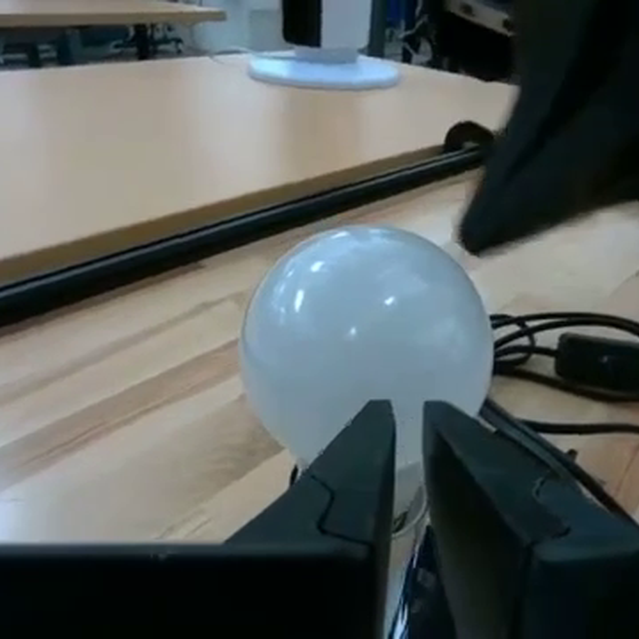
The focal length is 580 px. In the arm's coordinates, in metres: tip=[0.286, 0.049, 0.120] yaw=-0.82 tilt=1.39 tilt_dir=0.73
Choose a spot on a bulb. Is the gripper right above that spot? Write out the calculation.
Bulb: at (364, 331)
Where the gripper would land: below the picture
Offset right in the picture ≈ -0.009 m
Offset up in the picture ≈ 0.024 m
Picture right, in the arm's axes = (cos(yaw), sin(yaw)) = (cos(-0.82), sin(-0.82)) = (0.682, -0.731)
Picture up, in the arm's axes = (-sin(yaw), cos(yaw)) = (0.731, 0.682)
Move = offset right * picture right + offset up * picture up = -0.009 * (0.682, -0.731) + 0.024 * (0.731, 0.682) = (0.011, 0.023) m
Target = tip + move = (0.286, 0.049) + (0.011, 0.023) = (0.297, 0.072) m
Length of the move = sqrt(0.011^2 + 0.023^2) = 0.025 m
Lined up (within 0.02 m)? 0.025 >= 0.02, so no
